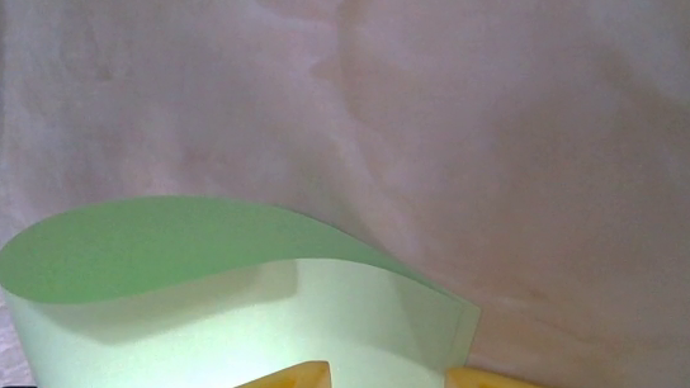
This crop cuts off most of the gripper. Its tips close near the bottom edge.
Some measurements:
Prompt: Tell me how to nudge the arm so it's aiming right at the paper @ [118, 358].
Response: Jog 53mm to the left and 2mm up.

